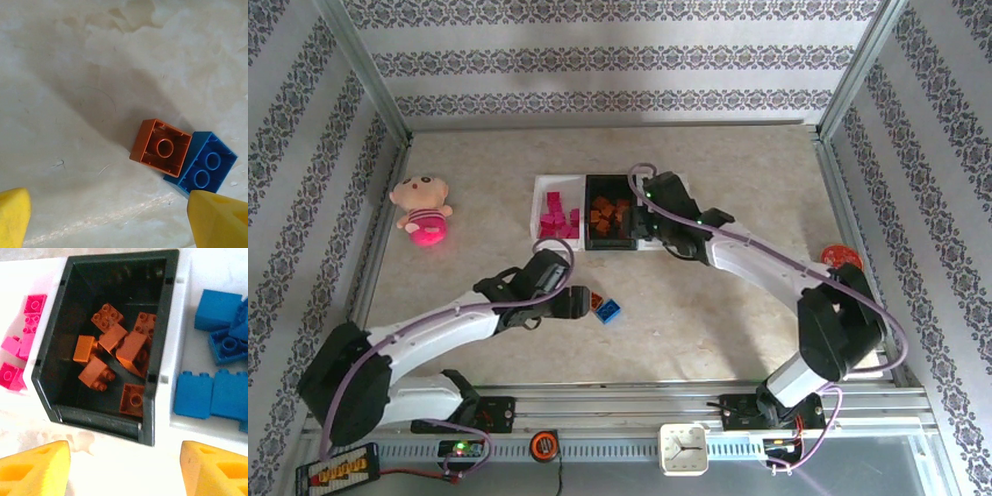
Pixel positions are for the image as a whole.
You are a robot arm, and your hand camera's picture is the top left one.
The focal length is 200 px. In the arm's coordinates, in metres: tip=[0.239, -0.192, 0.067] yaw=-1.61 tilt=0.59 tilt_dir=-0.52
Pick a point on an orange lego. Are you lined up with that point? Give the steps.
Orange lego: at (161, 147)
Where the gripper would land: (86, 177)
Error right in the picture: about 0.051 m
Error up in the picture: about 0.021 m
Picture right, in the arm's axes = (cos(yaw), sin(yaw)) = (cos(-1.61), sin(-1.61)) = (-0.039, -0.999)
Picture up, in the arm's axes = (-sin(yaw), cos(yaw)) = (0.999, -0.039)
Move = error right * picture right + error up * picture up = 0.051 * (-0.039, -0.999) + 0.021 * (0.999, -0.039) = (0.019, -0.052) m
New position = tip + move = (0.239, -0.192) + (0.019, -0.052) = (0.258, -0.244) m
Length of the move = sqrt(0.019^2 + (-0.052)^2) = 0.055 m
Lined up (within 0.02 m)? 0.055 >= 0.02, so no
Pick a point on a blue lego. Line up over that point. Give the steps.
Blue lego: at (204, 164)
Where the gripper would land: (86, 177)
Error right in the picture: about 0.082 m
Error up in the picture: about 0.009 m
Picture right, in the arm's axes = (cos(yaw), sin(yaw)) = (cos(-1.61), sin(-1.61)) = (-0.039, -0.999)
Picture up, in the arm's axes = (-sin(yaw), cos(yaw)) = (0.999, -0.039)
Move = error right * picture right + error up * picture up = 0.082 * (-0.039, -0.999) + 0.009 * (0.999, -0.039) = (0.006, -0.082) m
New position = tip + move = (0.239, -0.192) + (0.006, -0.082) = (0.245, -0.274) m
Length of the move = sqrt(0.006^2 + (-0.082)^2) = 0.082 m
Lined up to begin with (within 0.02 m)? 0.082 >= 0.02, so no
